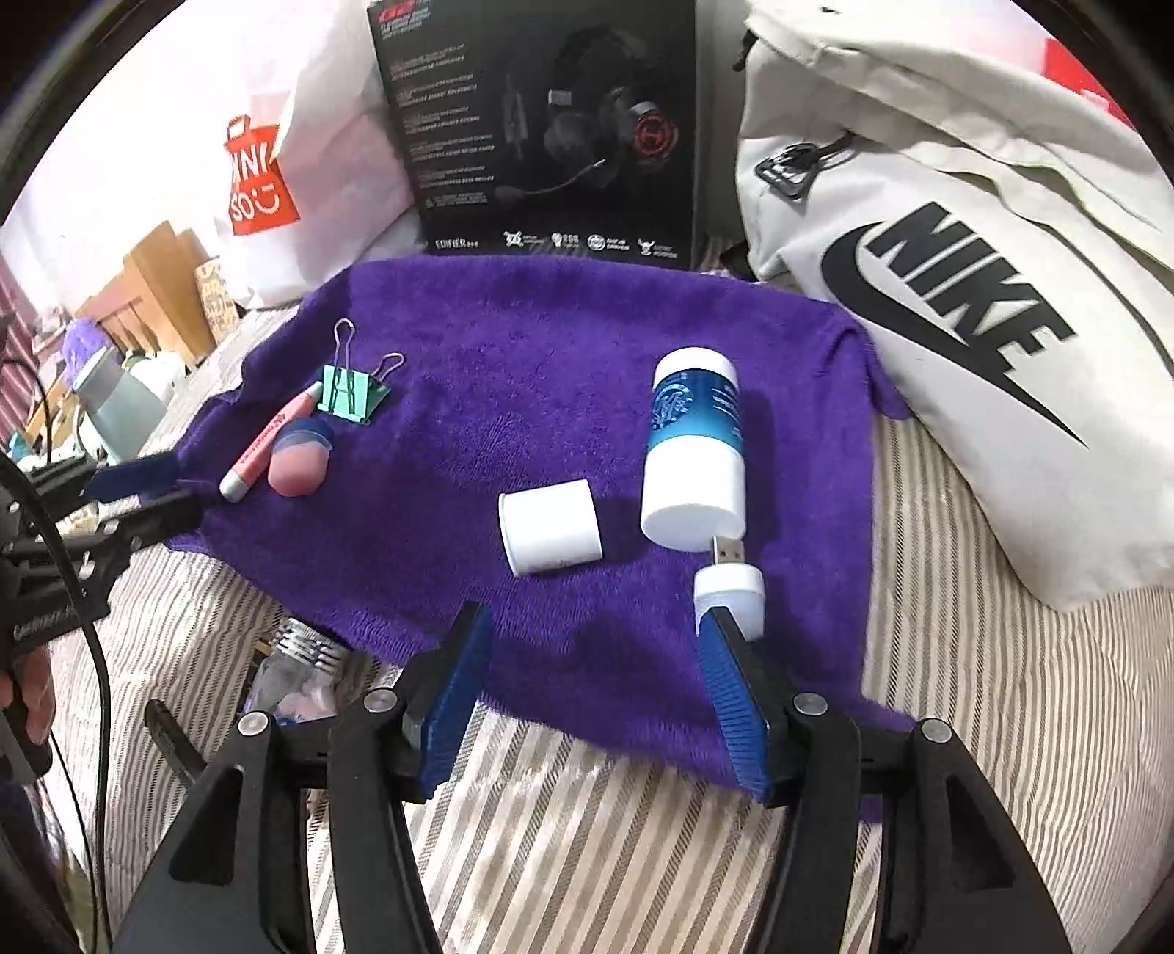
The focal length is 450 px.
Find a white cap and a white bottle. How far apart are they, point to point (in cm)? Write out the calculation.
White cap: pixel (548, 525), depth ~ 14.6 cm
White bottle: pixel (695, 468), depth ~ 14.2 cm
Offset in the image plane ~ 5.1 cm
Depth offset = 14.6 - 14.2 = 0.4 cm
Distance = sqrt(offset in the image plane**2 + depth offset**2) = sqrt(5.1**2 + 0.4**2) = 5.1 cm
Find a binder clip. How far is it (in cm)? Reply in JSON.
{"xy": [352, 395], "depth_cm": 21.0}
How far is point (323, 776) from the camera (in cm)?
6.1
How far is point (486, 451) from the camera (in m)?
0.197
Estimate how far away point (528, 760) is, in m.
0.132
